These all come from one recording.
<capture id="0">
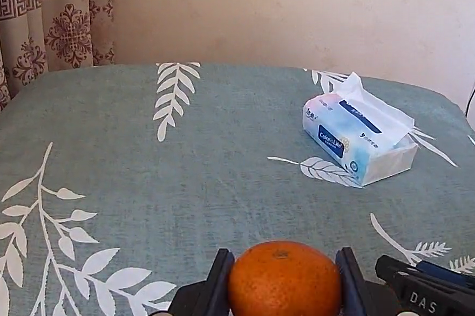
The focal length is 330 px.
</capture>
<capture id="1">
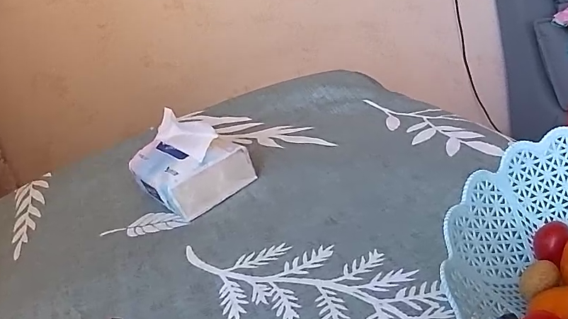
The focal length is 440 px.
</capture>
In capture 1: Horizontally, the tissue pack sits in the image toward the left.
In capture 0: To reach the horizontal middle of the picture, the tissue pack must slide left.
